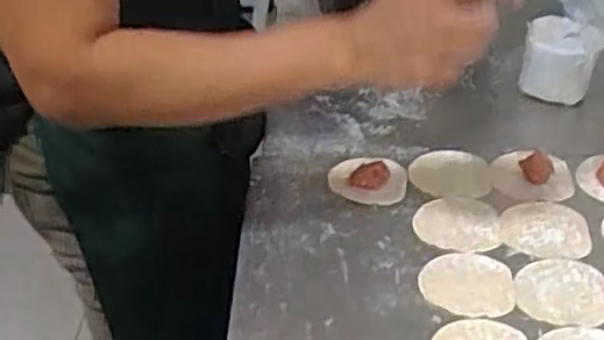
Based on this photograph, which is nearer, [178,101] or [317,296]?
[178,101]

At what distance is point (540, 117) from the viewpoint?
90.3 centimetres

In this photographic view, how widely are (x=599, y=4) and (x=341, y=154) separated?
41.3cm

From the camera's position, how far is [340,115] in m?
0.857

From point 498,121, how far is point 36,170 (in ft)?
1.760

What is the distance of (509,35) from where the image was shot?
0.925 meters

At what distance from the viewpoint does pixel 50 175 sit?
2.494 feet

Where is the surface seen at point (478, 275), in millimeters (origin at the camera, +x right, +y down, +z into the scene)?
(157, 93, 668)

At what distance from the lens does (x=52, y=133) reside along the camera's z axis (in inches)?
29.09

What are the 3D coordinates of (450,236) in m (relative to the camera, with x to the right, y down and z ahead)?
(0.137, 0.062, 0.695)

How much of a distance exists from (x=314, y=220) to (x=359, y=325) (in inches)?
5.03

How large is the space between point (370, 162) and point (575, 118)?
28.3 centimetres

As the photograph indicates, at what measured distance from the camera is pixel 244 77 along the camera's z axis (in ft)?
1.924

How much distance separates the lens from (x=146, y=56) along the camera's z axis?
0.562 meters

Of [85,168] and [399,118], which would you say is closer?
[85,168]

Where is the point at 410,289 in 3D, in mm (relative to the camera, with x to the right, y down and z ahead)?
(94, 103, 658)

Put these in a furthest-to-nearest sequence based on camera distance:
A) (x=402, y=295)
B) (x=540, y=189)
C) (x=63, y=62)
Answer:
(x=540, y=189)
(x=402, y=295)
(x=63, y=62)

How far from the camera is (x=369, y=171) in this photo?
76.3cm

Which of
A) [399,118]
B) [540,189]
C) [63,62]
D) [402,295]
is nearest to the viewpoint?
[63,62]

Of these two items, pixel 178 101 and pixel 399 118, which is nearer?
pixel 178 101

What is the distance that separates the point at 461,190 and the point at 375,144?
112 millimetres

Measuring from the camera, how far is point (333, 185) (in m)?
0.765

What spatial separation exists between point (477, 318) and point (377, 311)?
0.276ft
